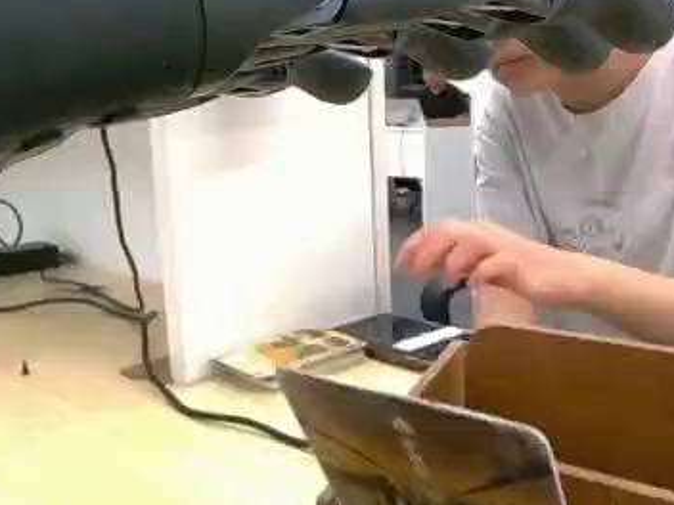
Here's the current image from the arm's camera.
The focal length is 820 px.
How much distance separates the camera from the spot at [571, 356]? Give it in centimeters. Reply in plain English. Judging by eye, the spot at [571, 356] is 18.1 cm from the camera.
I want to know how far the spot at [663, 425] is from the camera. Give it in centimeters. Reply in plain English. The range from the camera to the spot at [663, 425] is 16.8 cm.
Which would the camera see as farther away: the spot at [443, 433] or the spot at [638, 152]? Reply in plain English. Of the spot at [443, 433] and the spot at [638, 152], the more distant from the viewpoint is the spot at [638, 152].
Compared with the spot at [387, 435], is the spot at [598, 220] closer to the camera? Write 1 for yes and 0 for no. 0
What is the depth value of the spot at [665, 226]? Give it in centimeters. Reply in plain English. The spot at [665, 226] has a depth from the camera of 70.8 cm.
